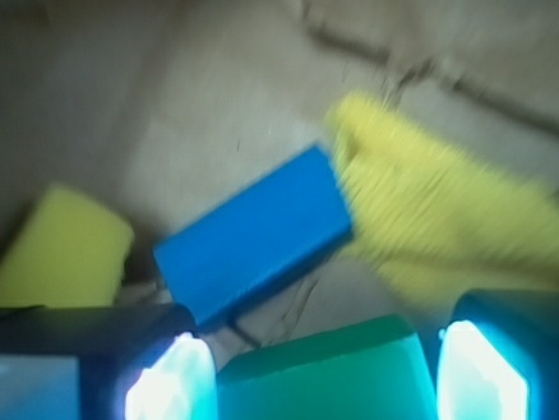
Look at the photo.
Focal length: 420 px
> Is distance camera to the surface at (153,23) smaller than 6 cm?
no
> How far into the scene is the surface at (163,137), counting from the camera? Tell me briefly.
The camera is 15 cm from the surface at (163,137).
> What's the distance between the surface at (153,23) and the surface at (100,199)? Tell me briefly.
I'd say 7 cm.
